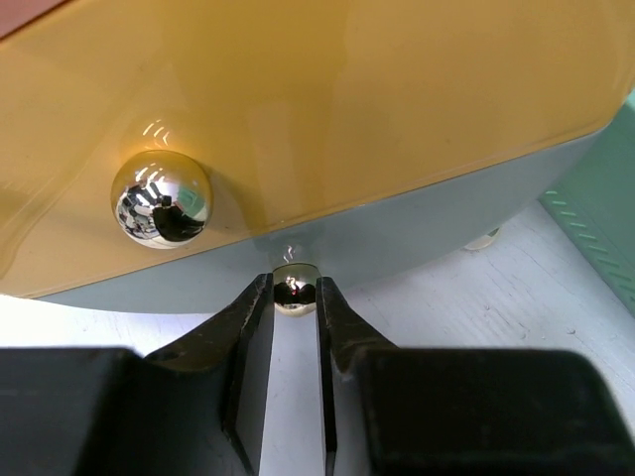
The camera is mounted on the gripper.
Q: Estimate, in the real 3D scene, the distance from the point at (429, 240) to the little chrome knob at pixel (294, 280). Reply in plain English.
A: As the crow flies, the point at (429, 240) to the little chrome knob at pixel (294, 280) is 2.0 in.
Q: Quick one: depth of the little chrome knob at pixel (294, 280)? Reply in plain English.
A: In camera coordinates, the little chrome knob at pixel (294, 280) has a depth of 5.6 in.
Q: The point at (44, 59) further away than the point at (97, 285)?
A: No
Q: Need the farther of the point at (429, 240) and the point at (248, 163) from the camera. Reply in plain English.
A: Checking the point at (429, 240) against the point at (248, 163), the farther from the camera turns out to be the point at (429, 240).
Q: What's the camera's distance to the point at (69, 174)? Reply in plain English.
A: From the lens, the point at (69, 174) is about 4.0 in away.
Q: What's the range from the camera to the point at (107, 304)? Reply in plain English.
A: From where the picture was taken, the point at (107, 304) is about 6.3 in away.
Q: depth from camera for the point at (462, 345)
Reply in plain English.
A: The z-distance from the camera to the point at (462, 345) is 7.1 in.
